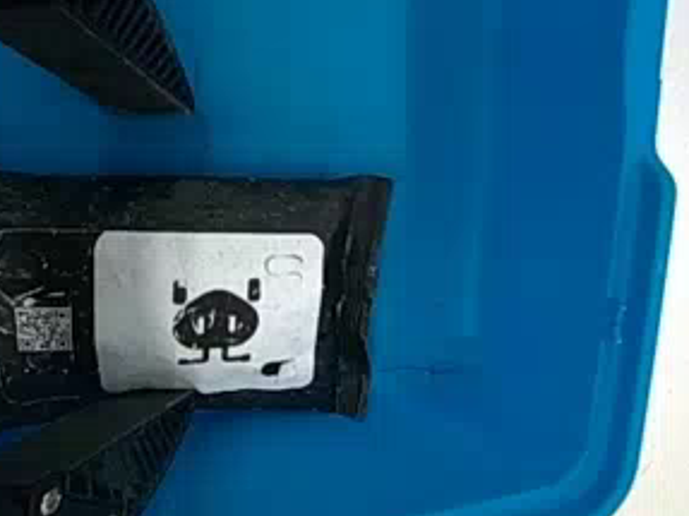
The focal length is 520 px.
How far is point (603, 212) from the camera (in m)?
0.17
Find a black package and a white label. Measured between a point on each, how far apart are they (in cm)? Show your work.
Black package: at (150, 282), depth: about 15.4 cm
White label: at (205, 296), depth: about 15.9 cm
Offset across the image: about 1.5 cm
Depth offset = 15.9 - 15.4 = 0.5 cm
Distance = sqrt(offset across the image^2 + depth offset^2) = sqrt(1.5^2 + 0.5^2) = 1.6 cm
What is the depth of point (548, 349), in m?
0.19
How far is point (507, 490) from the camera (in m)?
0.17
